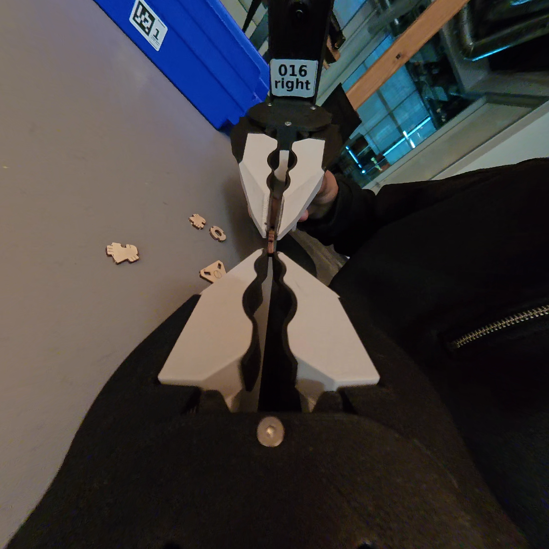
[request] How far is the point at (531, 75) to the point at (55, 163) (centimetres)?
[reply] 427.0
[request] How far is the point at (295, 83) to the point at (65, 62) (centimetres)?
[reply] 19.3
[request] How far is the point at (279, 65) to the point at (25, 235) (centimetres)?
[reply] 21.3
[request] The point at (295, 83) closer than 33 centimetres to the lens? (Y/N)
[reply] Y
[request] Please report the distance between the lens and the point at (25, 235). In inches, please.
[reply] 4.4
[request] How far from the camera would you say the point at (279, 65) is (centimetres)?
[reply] 19.0
